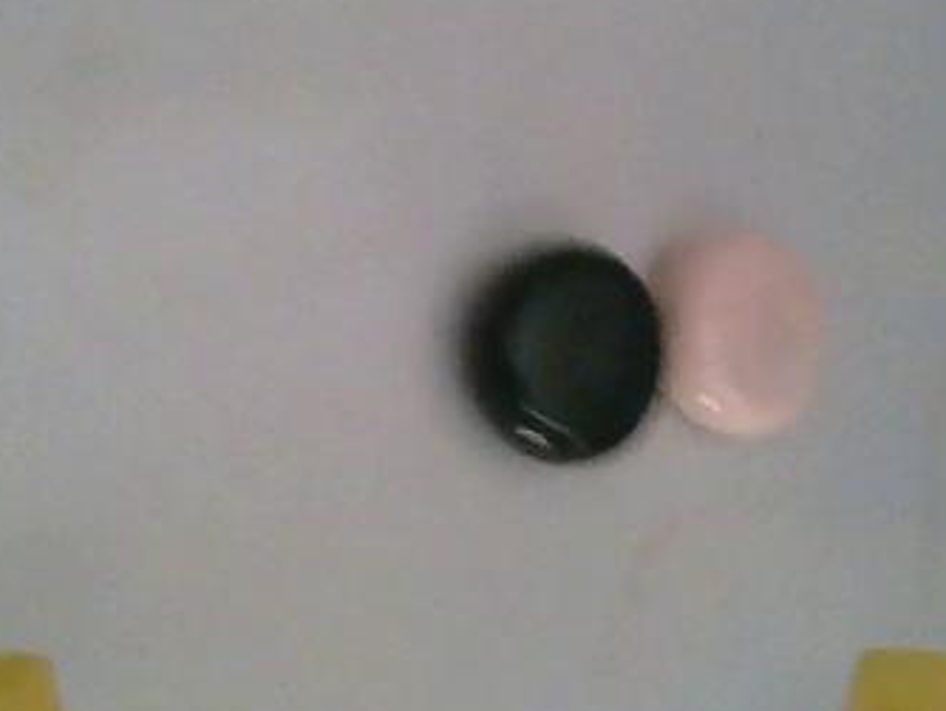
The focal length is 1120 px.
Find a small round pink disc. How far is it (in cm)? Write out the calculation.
Position in the image: (737, 298)
Opposite edges: (732, 234), (755, 434)
Span in pixels = sqrt((755 - 732)**2 + (434 - 234)**2) = 201 px
True span ~ 4.9 cm
Distance = focal length * true span / span in pixels = 1120 * 4.9 / 201 = 27.3 cm
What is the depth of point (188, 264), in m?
0.219
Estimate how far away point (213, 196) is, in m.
0.223
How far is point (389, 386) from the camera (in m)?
0.238
